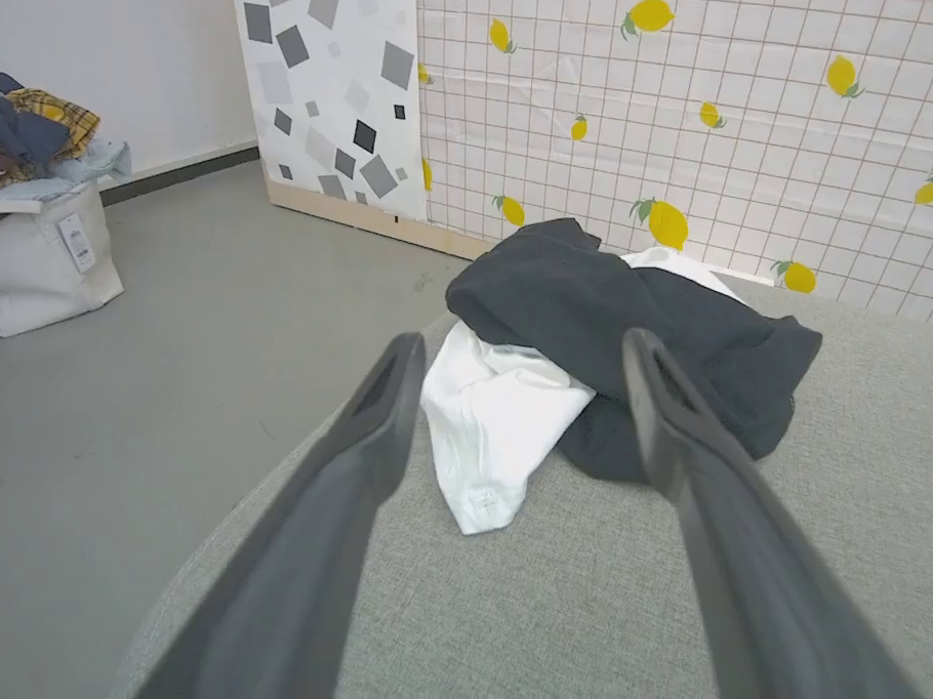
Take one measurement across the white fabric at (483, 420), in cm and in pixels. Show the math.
Physical size ≈ 9.8 cm
Opposite edges: (440, 488), (531, 348)
Size in the image = √((531 - 440)² + (488 - 348)²) = 167 px
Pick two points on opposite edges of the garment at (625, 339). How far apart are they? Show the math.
Physical size ≈ 12.2 cm
Opposite edges: (571, 461), (657, 269)
Size in the image = √((657 - 571)² + (461 - 269)²) = 210 px
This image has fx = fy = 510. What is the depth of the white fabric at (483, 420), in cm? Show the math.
Depth = focal length × physical size / size in the image = 510 × 9.8 / 167 = 29.9 cm
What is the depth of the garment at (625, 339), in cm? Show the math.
Depth = focal length × physical size / size in the image = 510 × 12.2 / 210 = 29.6 cm
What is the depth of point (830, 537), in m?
0.246
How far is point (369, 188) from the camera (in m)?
1.309
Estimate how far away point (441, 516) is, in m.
0.266
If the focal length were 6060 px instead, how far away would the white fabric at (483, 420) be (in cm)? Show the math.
Depth = focal length × physical size / size in the image = 6060 × 9.8 / 167 = 355.6 cm
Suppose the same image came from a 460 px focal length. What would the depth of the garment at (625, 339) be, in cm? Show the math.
Depth = focal length × physical size / size in the image = 460 × 12.2 / 210 = 26.7 cm
